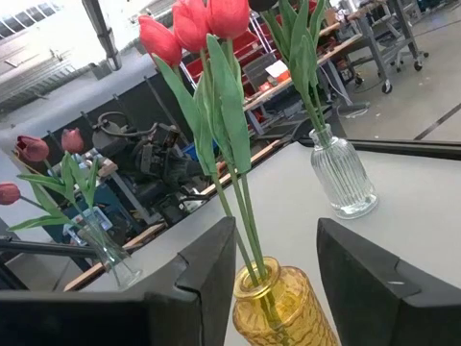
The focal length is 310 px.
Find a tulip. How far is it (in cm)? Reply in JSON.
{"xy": [158, 41], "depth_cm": 25.9}
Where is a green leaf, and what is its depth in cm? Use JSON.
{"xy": [230, 94], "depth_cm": 23.3}
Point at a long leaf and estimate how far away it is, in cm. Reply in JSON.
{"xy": [48, 182], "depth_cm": 49.4}
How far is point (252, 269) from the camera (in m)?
0.25
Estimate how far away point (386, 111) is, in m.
3.17
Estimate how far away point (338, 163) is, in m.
0.40
